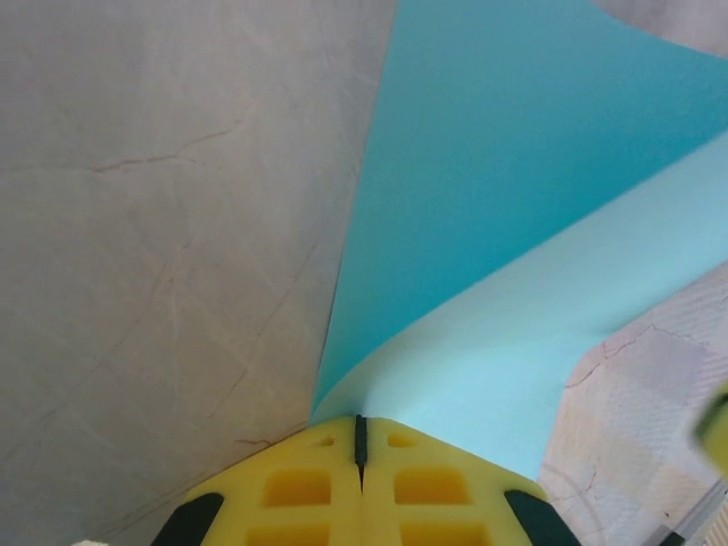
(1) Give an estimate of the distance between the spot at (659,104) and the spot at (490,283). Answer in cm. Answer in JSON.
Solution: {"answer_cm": 7.4}
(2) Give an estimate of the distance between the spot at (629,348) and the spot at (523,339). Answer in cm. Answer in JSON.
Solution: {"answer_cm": 8.4}
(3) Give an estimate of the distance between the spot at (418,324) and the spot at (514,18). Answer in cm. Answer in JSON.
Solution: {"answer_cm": 6.1}
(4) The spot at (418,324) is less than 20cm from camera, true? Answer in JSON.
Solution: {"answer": true}
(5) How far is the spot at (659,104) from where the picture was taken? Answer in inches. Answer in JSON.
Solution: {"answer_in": 4.8}
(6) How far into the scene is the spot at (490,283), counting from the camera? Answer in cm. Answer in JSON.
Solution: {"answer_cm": 10.4}
